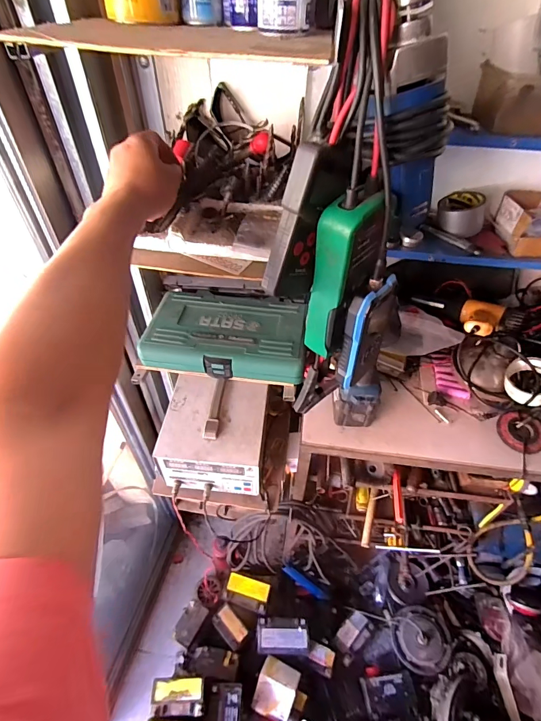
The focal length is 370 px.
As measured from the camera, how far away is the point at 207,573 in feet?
4.411

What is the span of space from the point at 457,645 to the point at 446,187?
4.615ft

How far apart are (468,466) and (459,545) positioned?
605 millimetres

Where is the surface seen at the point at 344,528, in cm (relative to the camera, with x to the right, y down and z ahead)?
(23.6, 53.5, 118.9)

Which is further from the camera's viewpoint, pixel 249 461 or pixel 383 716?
pixel 383 716

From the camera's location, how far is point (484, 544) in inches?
46.38

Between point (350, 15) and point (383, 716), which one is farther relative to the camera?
point (383, 716)

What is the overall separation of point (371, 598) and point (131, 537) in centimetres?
86.3

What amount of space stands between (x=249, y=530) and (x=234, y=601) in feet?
0.985

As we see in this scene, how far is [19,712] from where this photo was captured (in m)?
0.144

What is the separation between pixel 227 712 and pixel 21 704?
1.088 meters

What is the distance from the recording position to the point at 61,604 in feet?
0.578

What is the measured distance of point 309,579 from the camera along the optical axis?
4.100 ft

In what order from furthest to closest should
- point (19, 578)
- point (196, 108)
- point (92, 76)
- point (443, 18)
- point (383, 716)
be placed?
1. point (383, 716)
2. point (443, 18)
3. point (196, 108)
4. point (92, 76)
5. point (19, 578)

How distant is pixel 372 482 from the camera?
86.6cm

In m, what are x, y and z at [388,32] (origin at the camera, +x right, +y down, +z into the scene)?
(0.091, -0.255, 0.297)

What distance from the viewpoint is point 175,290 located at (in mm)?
762

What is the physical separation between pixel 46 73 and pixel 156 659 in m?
1.560

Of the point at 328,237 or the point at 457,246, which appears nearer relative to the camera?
the point at 328,237

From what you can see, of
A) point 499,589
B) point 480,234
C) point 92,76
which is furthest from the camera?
point 499,589

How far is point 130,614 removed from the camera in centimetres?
124.4

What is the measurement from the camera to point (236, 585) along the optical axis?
1.160 meters

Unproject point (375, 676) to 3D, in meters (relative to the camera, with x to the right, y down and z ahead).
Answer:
(0.335, 1.009, 1.184)
